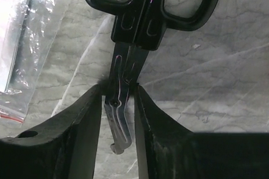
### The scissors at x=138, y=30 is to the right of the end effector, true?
Yes

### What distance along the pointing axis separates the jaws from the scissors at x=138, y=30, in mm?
8 mm

